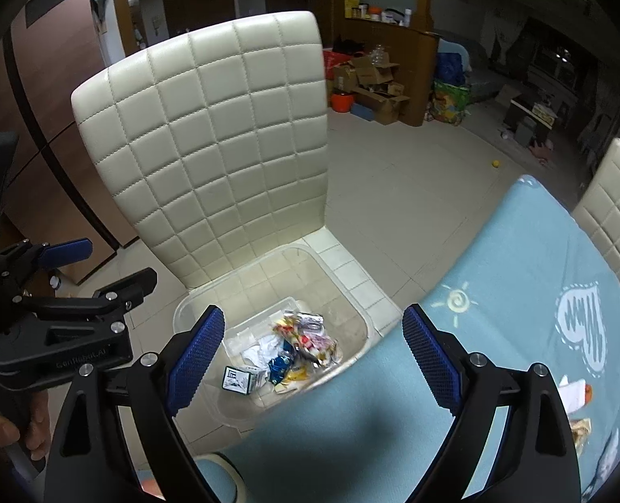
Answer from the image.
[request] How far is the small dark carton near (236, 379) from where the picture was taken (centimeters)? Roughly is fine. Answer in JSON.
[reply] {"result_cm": 34}
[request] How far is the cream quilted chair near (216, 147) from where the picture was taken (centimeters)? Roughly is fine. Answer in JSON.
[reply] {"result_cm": 34}
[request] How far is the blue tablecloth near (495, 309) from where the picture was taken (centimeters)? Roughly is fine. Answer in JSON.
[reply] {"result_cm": 19}
